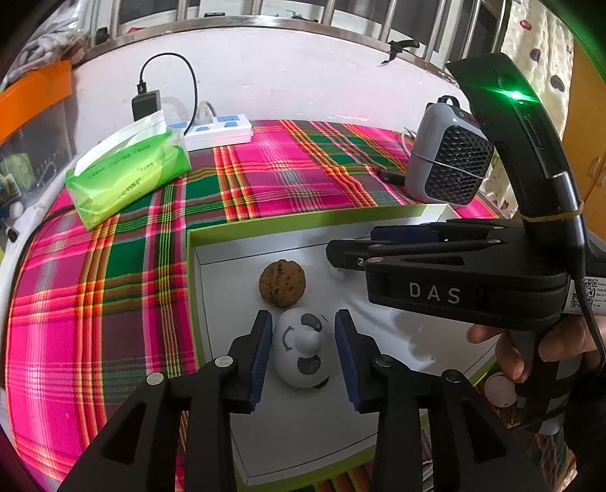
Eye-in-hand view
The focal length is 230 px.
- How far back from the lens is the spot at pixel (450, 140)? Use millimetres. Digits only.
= 196
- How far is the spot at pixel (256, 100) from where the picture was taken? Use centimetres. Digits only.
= 37.6
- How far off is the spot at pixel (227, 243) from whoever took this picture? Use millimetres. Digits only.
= 151
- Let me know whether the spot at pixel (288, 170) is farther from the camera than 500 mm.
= no
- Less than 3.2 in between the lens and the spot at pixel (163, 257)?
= no
